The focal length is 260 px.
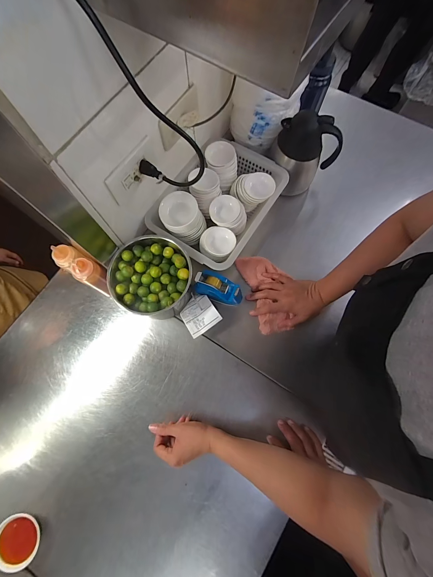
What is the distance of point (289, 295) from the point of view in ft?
1.95

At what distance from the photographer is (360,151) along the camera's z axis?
2.404 ft

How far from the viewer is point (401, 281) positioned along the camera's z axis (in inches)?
11.28

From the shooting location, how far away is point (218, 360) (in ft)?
1.96

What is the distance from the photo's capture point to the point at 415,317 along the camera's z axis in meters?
0.26

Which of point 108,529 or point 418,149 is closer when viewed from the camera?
point 108,529

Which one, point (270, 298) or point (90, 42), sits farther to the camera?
point (270, 298)

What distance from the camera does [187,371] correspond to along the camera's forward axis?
23.41 inches

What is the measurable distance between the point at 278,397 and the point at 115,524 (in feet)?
1.36

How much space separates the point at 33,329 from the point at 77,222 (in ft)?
0.94

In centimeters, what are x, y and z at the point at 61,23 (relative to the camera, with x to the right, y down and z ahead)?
(-16.6, -28.4, 27.5)

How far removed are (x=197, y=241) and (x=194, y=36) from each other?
0.41 m

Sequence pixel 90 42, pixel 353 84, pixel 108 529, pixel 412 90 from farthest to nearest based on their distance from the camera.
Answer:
1. pixel 353 84
2. pixel 412 90
3. pixel 108 529
4. pixel 90 42

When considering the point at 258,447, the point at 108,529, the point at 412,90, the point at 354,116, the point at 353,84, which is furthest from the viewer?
the point at 353,84

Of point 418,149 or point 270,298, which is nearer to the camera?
point 270,298

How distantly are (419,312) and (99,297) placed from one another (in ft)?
2.06

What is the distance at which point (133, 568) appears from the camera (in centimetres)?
49.2

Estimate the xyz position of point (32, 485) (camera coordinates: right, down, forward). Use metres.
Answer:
(-0.371, 0.398, 0.518)

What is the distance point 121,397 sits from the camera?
1.891 ft

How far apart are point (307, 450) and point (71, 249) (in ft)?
2.03

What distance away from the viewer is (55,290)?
2.125ft

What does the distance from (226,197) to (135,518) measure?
0.71 meters

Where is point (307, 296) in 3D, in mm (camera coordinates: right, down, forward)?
(210, 18, 589)
